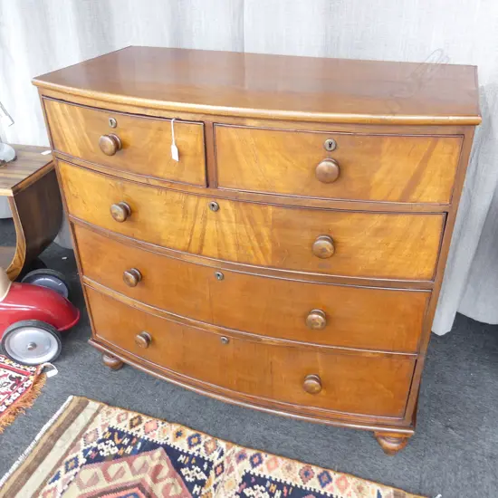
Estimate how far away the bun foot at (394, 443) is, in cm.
160.1
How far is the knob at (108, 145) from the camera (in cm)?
140.9
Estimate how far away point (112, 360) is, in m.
1.883
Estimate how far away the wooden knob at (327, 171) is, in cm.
122.5
